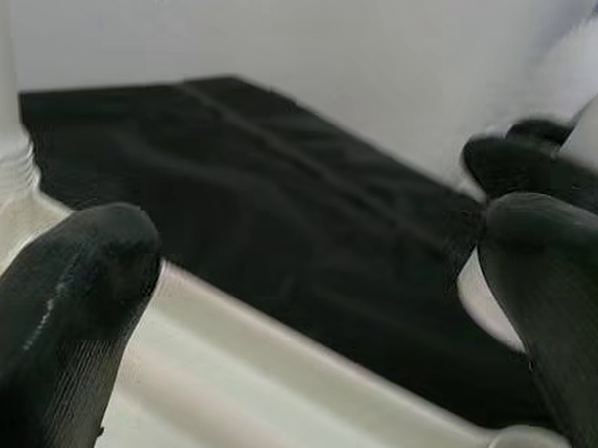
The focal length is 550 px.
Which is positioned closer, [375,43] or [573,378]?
[573,378]

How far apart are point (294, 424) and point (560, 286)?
221 millimetres

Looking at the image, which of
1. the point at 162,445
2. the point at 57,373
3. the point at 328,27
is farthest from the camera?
the point at 328,27

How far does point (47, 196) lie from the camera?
1.231 feet

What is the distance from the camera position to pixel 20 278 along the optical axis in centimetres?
6.5

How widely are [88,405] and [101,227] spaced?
0.025m

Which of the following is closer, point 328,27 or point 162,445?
point 162,445

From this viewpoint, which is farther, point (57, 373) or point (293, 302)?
point (293, 302)

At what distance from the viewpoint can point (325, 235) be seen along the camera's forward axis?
0.438 metres

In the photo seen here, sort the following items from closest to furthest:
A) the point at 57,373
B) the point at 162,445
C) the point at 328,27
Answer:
the point at 57,373, the point at 162,445, the point at 328,27

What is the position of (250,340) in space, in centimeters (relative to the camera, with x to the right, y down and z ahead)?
(-2.6, 6.3, 29.9)

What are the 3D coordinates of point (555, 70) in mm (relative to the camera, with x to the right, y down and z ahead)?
(252, -151, 538)

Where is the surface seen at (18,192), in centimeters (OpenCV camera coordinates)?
(-16.0, -1.8, 30.5)

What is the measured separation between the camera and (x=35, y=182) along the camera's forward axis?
31.5 centimetres

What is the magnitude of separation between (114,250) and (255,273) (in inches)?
11.72

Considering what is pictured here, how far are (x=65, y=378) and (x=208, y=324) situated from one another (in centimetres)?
24.8

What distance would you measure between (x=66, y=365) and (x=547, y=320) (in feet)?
0.213

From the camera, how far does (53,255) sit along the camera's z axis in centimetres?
6.9

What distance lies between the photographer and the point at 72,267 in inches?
2.66

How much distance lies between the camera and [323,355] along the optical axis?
0.979ft

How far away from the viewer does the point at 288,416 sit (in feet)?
0.914

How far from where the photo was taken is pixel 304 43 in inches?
29.64

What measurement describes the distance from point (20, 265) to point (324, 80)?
764 mm
